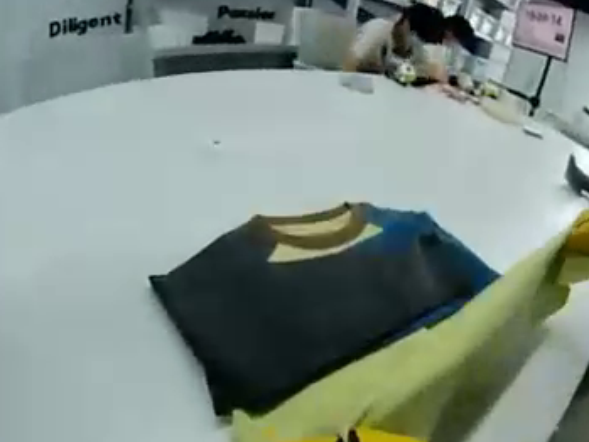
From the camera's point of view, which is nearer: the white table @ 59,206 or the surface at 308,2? The white table @ 59,206.
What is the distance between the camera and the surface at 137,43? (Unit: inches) 38.7 inches.
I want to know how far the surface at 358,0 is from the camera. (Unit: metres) 2.323 metres.
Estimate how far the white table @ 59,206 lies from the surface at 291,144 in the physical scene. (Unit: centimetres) 37.8 centimetres.
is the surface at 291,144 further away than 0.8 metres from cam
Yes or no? No.
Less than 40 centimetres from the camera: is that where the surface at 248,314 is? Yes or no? Yes.
